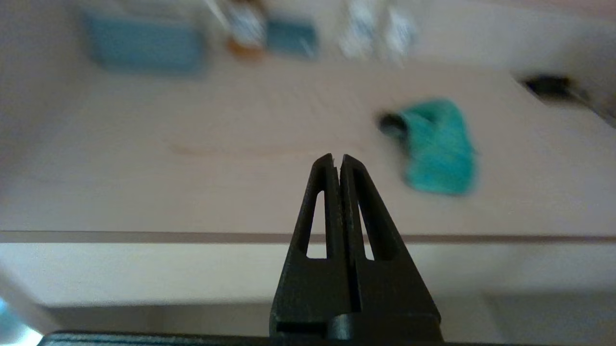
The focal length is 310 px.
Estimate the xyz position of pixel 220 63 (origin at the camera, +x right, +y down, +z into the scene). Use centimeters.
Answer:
(-16.1, -20.7, 56.8)

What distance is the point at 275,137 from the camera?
1.478ft

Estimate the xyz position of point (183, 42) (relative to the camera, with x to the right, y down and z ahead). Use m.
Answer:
(-0.193, -0.206, 0.477)

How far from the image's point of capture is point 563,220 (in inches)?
17.29

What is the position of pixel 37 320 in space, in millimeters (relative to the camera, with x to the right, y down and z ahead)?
(-360, 191, 413)

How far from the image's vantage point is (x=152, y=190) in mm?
356

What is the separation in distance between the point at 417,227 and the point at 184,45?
1.410ft

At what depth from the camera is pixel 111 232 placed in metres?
0.318

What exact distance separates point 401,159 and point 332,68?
26.8cm

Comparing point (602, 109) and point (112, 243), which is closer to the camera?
point (112, 243)

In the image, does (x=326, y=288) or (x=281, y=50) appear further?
(x=281, y=50)

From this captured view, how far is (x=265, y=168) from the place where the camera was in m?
0.405

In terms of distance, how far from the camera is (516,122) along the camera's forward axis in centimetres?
61.1

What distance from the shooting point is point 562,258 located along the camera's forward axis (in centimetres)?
44.4

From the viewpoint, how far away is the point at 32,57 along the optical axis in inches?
14.19

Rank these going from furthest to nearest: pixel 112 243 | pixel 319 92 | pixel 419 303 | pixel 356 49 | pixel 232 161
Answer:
pixel 356 49, pixel 319 92, pixel 232 161, pixel 112 243, pixel 419 303

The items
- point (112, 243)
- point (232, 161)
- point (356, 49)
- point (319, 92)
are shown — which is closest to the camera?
point (112, 243)

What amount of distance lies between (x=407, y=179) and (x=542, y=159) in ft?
0.941

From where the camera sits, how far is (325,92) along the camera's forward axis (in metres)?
0.562

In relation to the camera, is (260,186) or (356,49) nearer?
(260,186)

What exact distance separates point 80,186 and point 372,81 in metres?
0.510

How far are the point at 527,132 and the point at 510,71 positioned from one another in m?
0.286

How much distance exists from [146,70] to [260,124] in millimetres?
217
